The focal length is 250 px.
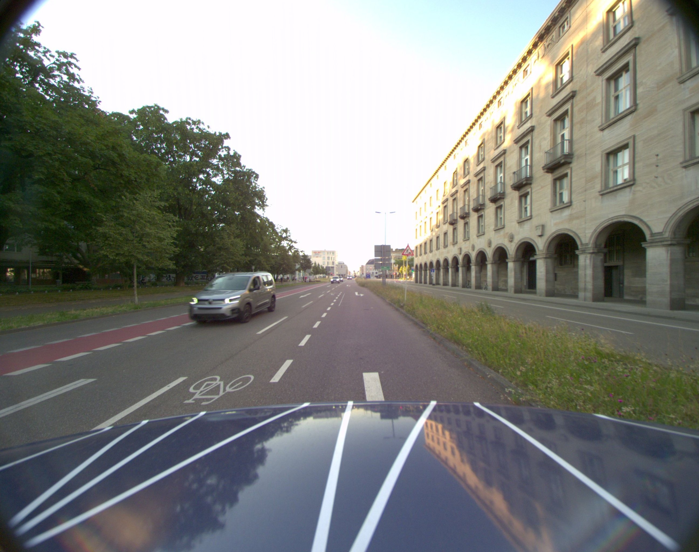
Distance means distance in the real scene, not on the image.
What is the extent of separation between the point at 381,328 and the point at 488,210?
25279 mm

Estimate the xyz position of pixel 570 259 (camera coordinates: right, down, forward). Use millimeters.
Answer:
(18575, -1627, 20745)

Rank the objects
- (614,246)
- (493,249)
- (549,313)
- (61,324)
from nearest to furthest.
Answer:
(61,324) < (549,313) < (614,246) < (493,249)

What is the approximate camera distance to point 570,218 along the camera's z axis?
16.6 m

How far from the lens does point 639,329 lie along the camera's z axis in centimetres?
839

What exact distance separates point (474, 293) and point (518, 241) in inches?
262

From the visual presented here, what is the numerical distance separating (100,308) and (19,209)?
559cm

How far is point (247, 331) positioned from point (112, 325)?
6230 mm

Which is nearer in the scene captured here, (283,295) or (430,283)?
(283,295)

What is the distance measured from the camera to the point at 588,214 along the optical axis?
15.3 metres

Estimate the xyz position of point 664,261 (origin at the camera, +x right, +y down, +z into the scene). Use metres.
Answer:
(14.80, -0.82, 11.58)

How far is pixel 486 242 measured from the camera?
27026 millimetres

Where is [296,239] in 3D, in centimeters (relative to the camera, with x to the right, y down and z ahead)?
(-1388, -1007, 6310)

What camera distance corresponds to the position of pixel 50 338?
7624mm

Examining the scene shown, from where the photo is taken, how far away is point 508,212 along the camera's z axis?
2324 cm

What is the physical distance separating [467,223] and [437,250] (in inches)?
441

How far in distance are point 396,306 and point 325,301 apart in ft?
20.4

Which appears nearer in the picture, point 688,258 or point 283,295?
point 688,258

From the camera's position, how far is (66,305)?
1412 centimetres

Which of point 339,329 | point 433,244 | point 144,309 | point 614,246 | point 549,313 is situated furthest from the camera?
point 433,244

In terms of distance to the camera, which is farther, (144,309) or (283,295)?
(283,295)

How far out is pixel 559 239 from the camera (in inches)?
711

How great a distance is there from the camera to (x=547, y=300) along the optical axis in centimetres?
1727
